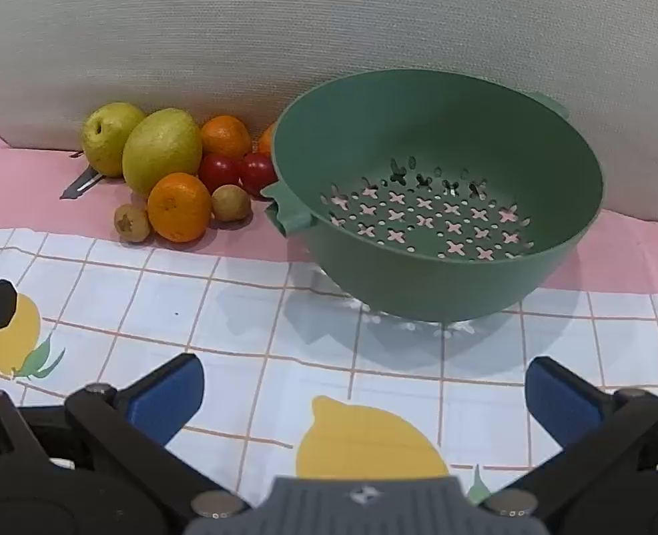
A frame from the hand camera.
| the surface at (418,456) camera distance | 22.5 centimetres |
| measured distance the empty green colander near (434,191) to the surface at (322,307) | 12.2 centimetres |
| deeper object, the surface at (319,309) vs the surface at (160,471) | The surface at (319,309) |
